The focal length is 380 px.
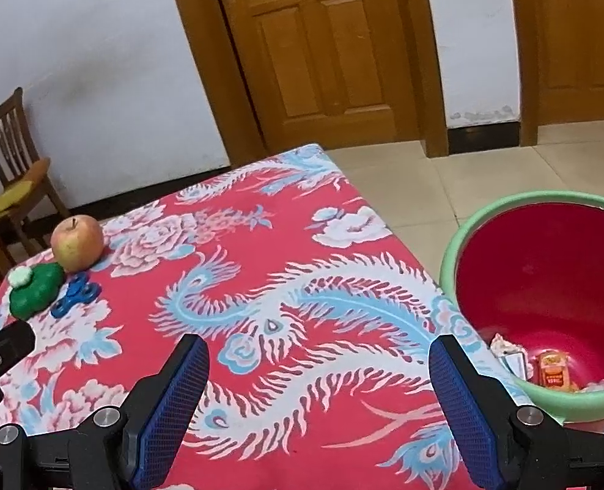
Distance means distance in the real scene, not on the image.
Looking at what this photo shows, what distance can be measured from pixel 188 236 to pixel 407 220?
0.99 m

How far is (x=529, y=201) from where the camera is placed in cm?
34.1

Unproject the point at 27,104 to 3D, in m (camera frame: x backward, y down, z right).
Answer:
(-1.552, -0.755, -1.510)

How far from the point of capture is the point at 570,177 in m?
1.21

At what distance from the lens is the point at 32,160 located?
1.58 metres

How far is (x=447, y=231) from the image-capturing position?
117.1 cm

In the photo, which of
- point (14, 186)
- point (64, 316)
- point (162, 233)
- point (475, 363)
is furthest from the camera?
point (14, 186)

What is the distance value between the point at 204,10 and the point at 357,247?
4.942 feet

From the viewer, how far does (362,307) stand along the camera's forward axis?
10.38 inches

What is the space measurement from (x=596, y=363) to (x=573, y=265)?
15.3cm

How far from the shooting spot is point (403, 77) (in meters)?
1.57

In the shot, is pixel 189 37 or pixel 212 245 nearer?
pixel 212 245

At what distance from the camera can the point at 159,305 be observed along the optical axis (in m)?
0.33

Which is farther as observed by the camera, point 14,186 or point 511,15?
point 14,186

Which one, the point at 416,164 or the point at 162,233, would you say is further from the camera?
the point at 416,164

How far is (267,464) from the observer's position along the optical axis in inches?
7.37

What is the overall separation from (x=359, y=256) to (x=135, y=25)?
1.59 m

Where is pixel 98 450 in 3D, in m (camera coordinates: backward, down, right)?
(-0.062, 0.043, -0.043)

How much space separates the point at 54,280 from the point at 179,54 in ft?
4.38

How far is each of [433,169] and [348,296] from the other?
1362mm

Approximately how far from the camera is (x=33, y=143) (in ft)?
5.11

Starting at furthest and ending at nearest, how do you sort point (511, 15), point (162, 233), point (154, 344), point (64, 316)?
point (511, 15)
point (162, 233)
point (64, 316)
point (154, 344)

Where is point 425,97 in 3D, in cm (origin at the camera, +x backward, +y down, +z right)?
(-141.6, -61.0, 50.5)
